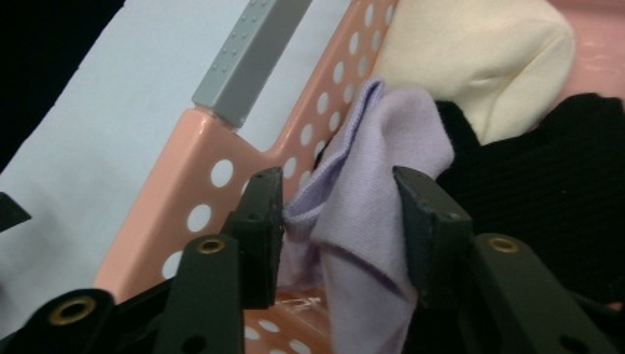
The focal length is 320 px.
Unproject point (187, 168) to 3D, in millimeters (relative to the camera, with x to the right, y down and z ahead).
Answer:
(-36, -3, 94)

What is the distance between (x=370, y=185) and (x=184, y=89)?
0.178m

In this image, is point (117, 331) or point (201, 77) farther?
point (201, 77)

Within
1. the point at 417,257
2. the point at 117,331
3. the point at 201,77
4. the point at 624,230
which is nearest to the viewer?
the point at 117,331

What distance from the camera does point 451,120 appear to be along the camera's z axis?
136mm

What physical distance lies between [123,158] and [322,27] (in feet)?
0.529

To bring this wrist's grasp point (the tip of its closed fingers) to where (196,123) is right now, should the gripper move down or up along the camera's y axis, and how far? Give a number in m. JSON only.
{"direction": "up", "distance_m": 0.025}

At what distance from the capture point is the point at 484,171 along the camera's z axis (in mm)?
127

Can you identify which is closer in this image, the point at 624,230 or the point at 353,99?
the point at 624,230

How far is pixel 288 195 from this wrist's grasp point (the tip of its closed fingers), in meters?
0.026

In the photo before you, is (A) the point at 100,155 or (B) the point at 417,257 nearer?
(B) the point at 417,257

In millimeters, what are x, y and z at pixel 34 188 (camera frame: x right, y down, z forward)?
(-217, 8, 249)

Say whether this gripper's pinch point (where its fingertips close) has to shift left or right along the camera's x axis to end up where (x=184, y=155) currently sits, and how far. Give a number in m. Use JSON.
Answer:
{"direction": "left", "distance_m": 0.046}

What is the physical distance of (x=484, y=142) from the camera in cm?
13.3

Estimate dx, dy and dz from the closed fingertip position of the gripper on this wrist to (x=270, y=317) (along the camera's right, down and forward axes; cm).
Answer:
(-2.5, 4.7, 1.3)

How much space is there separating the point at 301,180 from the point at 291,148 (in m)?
0.017

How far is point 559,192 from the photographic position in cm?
11.5

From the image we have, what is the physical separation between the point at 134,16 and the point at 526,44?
0.286m

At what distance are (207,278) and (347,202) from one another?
0.043 metres

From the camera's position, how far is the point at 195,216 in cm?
10.1

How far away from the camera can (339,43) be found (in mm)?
127

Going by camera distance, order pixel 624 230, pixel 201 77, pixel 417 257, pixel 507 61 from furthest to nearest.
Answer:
pixel 201 77 → pixel 507 61 → pixel 624 230 → pixel 417 257

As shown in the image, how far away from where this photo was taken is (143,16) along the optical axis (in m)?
0.264

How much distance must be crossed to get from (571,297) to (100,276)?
11.4cm

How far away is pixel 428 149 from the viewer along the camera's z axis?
110 millimetres

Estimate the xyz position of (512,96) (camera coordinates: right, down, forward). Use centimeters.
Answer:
(8.3, -3.4, 13.2)

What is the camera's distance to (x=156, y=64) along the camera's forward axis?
24.1cm
